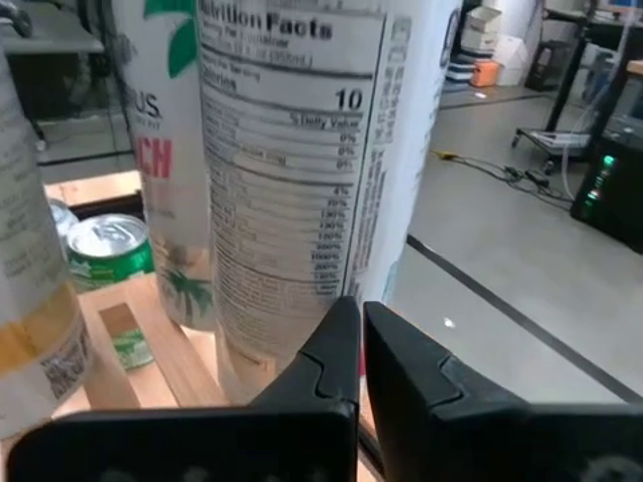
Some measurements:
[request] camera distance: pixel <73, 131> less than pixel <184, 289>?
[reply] No
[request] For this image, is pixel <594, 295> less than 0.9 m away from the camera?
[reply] No
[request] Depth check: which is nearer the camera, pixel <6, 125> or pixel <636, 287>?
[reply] pixel <6, 125>
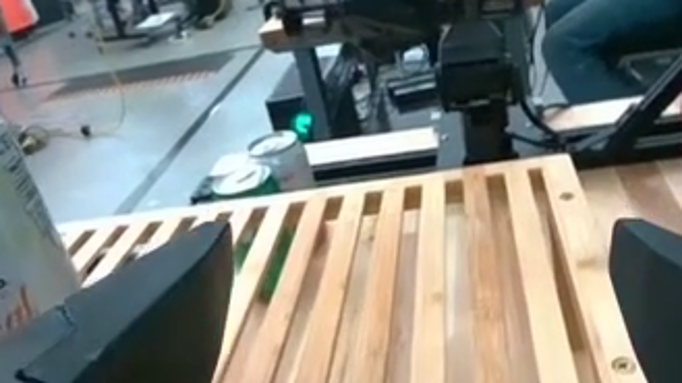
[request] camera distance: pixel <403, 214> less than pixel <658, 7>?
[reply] Yes
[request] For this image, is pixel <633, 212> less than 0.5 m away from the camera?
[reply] No
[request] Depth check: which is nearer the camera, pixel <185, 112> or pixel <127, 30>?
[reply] pixel <185, 112>
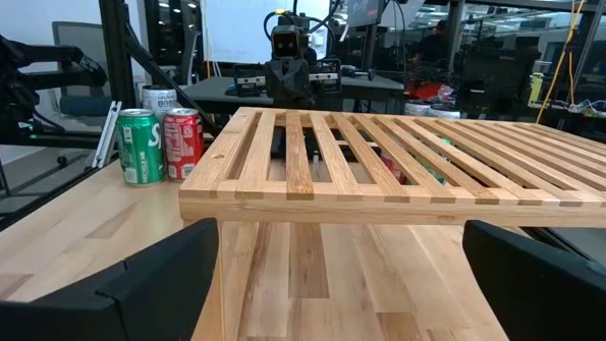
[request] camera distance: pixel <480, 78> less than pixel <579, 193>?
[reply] No
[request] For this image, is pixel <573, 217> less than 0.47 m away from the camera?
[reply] Yes
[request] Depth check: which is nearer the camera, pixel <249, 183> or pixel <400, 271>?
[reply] pixel <249, 183>
